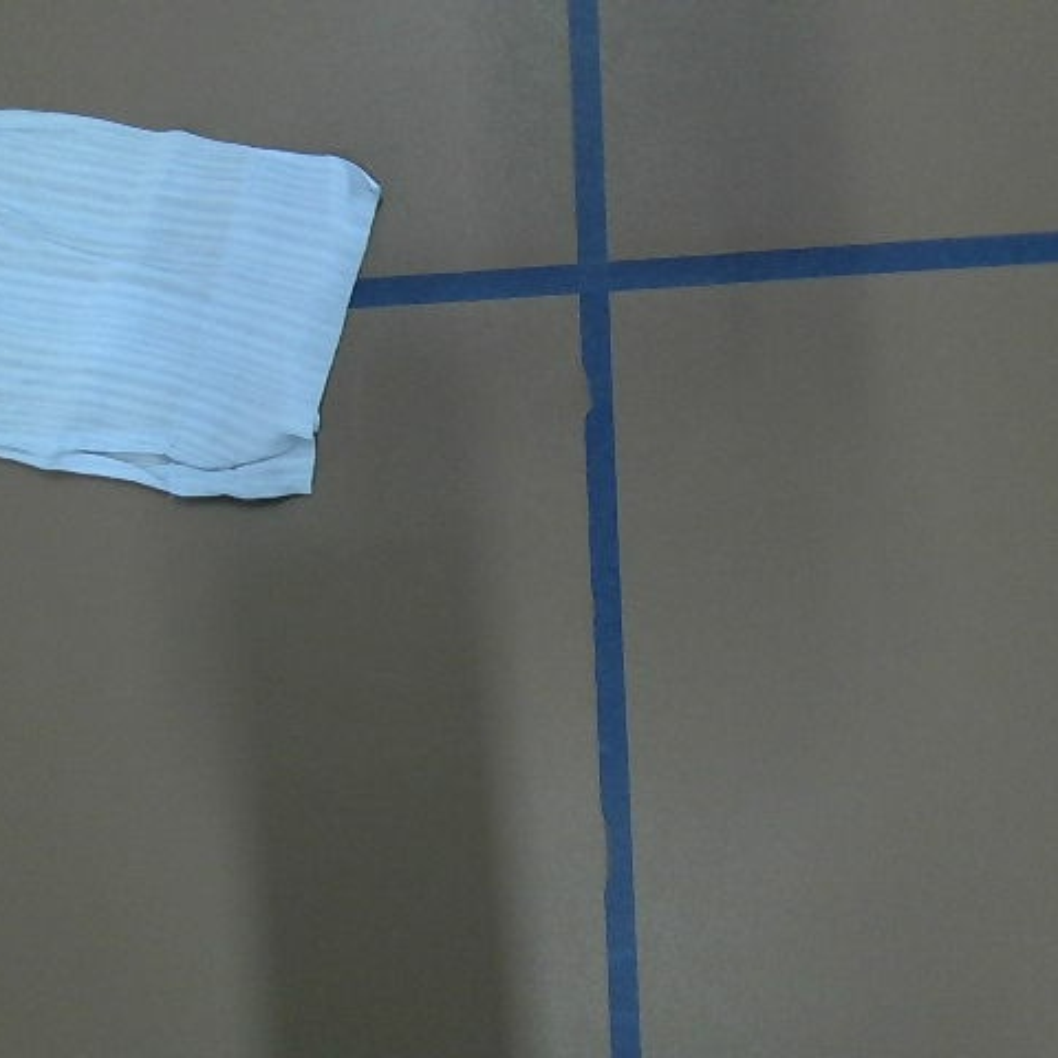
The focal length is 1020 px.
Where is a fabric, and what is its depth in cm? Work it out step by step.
Position in the image: (58, 292)
Endpoints: (39, 465), (97, 119)
Size in the image = sqrt((97 - 39)**2 + (465 - 119)**2) = 351 px
Actual size ~ 12.2 cm
Distance = focal length * actual size / size in the image = 1020 * 12.2 / 351 = 35.5 cm
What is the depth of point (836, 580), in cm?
33.5
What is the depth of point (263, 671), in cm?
35.0
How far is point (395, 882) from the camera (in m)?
0.346
